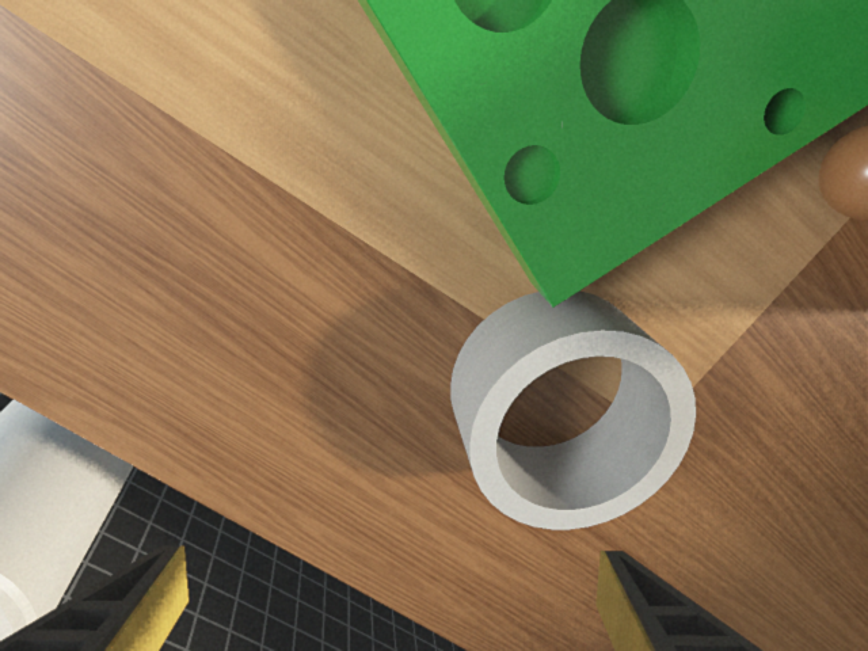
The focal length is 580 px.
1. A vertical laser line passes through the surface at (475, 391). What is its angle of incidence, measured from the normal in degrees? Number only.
90
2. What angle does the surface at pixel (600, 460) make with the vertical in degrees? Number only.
0
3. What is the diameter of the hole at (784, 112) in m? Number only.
0.017
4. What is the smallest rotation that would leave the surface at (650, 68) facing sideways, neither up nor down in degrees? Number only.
90
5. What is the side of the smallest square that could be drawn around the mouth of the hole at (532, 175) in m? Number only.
0.021
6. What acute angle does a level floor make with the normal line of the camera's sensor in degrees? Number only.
66
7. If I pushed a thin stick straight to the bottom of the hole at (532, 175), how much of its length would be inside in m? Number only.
0.006
